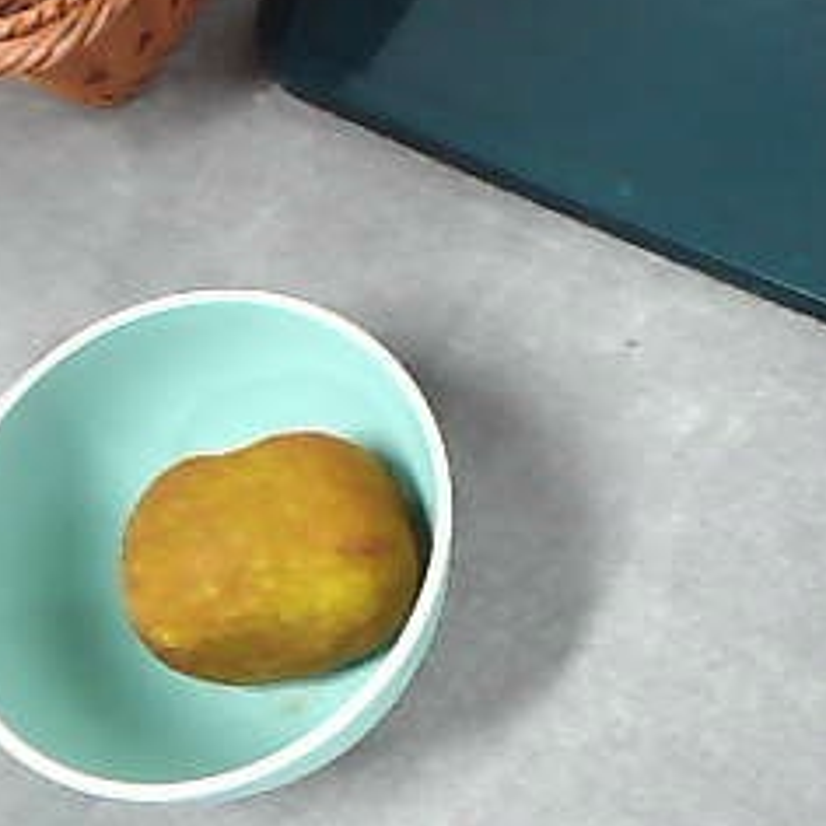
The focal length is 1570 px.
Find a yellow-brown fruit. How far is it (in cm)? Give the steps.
Position in the image: (274, 558)
Edge pixels: (243, 447), (305, 676)
Size in the image = √((305 − 243)² + (676 − 447)²) = 237 px
Actual size ≈ 5.4 cm
Depth = focal length × actual size / size in the image = 1570 × 5.4 / 237 = 35.8 cm
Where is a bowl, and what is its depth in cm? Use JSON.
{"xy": [40, 551], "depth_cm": 38.2}
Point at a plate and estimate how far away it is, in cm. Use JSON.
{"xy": [810, 26], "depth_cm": 40.7}
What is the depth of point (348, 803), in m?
0.370
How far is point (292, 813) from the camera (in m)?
0.373
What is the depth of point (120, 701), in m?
0.377
